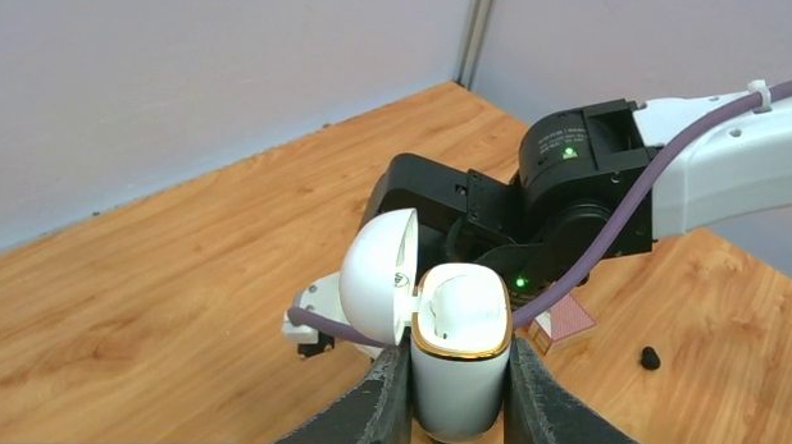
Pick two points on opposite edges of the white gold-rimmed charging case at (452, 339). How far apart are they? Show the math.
Real span ≈ 5.1 cm
Edges: (370, 222), (500, 407)
Span in pixels = √((500 − 370)² + (407 − 222)²) = 226 px
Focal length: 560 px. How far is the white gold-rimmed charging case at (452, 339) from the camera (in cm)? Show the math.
Distance from the camera = focal length × real span / span in pixels = 560 × 5.1 / 226 = 12.6 cm
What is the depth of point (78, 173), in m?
0.535
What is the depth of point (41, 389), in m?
0.421
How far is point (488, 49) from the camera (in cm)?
94.1
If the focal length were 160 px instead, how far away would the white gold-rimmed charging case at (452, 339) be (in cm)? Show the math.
Distance from the camera = focal length × real span / span in pixels = 160 × 5.1 / 226 = 3.6 cm
